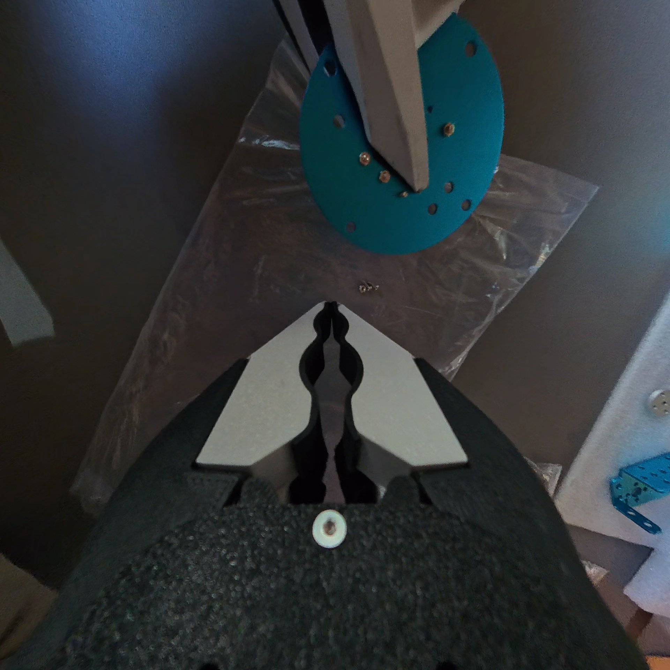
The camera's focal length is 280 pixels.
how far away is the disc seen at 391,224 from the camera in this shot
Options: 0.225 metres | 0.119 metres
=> 0.119 metres
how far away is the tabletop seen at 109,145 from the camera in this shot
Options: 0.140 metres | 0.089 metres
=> 0.140 metres
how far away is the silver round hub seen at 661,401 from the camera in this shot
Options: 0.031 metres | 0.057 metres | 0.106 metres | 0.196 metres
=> 0.196 metres
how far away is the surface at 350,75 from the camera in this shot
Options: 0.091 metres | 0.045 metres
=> 0.091 metres
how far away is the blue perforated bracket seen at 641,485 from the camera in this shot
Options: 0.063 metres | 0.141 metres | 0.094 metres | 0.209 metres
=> 0.209 metres
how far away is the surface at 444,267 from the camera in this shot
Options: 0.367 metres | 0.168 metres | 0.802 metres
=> 0.168 metres
